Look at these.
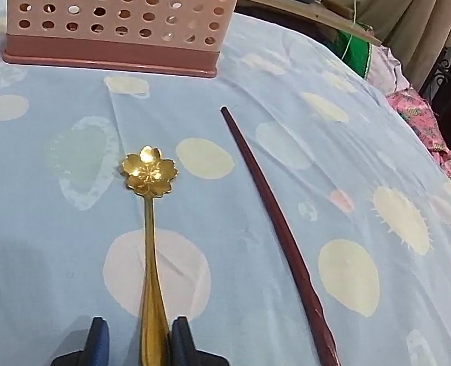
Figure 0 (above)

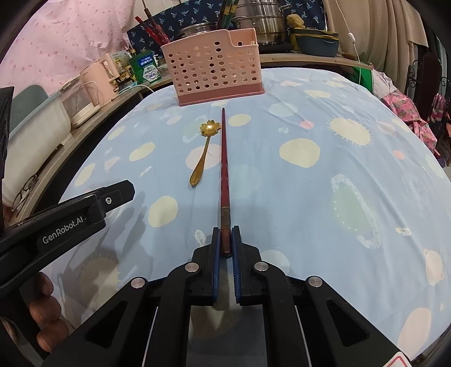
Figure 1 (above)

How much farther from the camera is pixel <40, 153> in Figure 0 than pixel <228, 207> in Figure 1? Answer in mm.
27 millimeters
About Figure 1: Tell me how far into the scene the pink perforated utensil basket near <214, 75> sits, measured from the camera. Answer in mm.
283 millimeters
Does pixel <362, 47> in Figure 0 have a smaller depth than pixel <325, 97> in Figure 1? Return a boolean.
false
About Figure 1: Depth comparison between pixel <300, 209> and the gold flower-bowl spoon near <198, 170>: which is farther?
the gold flower-bowl spoon near <198, 170>
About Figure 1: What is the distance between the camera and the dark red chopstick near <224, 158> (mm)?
183 millimeters
